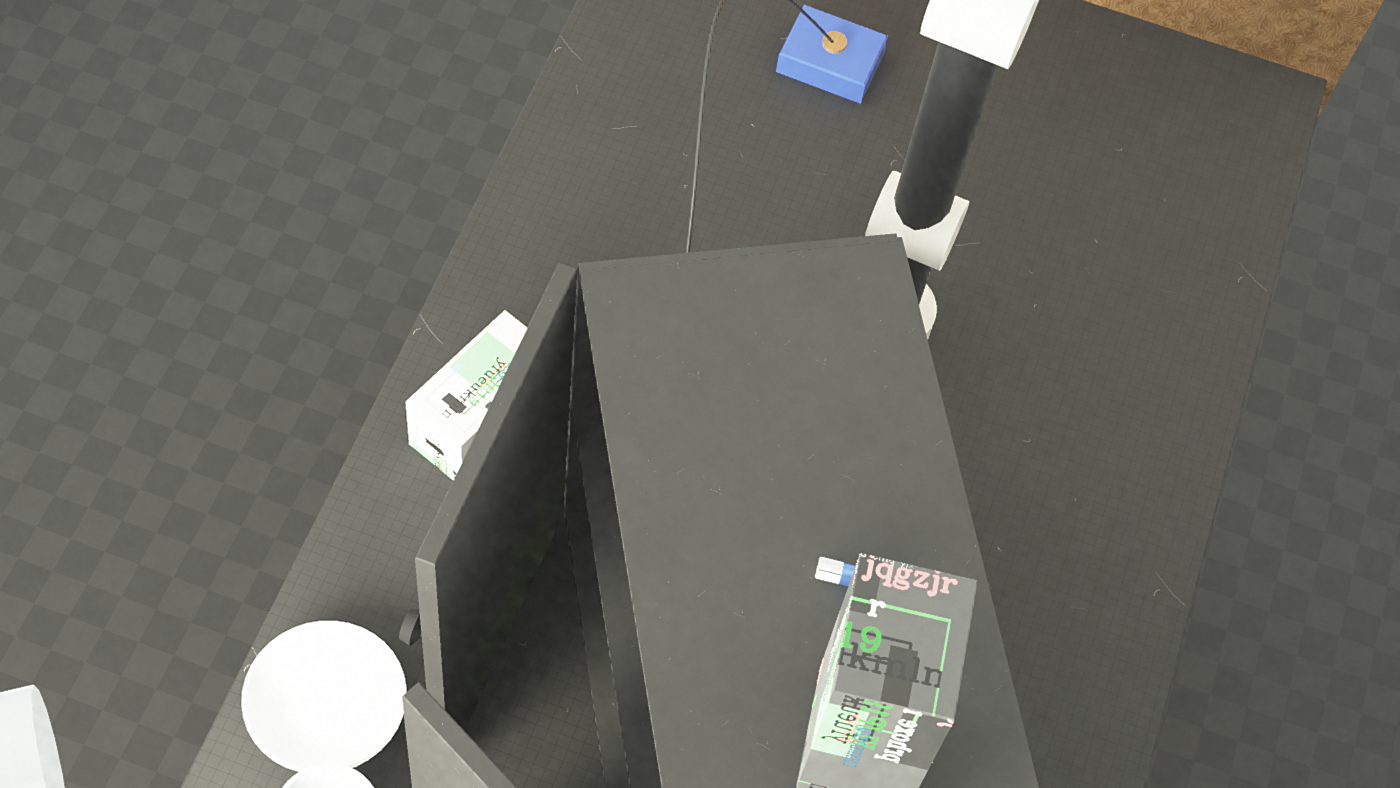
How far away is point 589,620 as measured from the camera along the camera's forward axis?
1762 millimetres

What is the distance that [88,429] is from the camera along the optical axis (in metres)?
2.776

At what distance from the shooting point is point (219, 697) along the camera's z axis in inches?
102.82

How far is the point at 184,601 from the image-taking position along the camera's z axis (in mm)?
2670

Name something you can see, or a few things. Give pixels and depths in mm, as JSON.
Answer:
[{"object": "box", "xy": [888, 677], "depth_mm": 1155}]

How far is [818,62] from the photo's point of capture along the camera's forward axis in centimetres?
203.8

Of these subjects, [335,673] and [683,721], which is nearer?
[683,721]

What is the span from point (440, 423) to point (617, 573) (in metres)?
0.266

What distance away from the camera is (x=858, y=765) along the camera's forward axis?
123.5 cm

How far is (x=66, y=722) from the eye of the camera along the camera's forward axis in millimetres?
2580

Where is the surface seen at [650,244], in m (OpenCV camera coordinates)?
(-0.046, -0.139, 1.957)

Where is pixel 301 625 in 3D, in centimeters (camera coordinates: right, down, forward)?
(-32.2, 18.7, 170.2)

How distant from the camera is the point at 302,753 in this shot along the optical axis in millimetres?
1683

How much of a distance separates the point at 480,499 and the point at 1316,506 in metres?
1.754

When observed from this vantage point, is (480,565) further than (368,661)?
No

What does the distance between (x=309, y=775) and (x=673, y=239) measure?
0.621 meters

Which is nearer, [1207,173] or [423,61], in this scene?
[1207,173]

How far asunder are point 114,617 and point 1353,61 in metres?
2.015
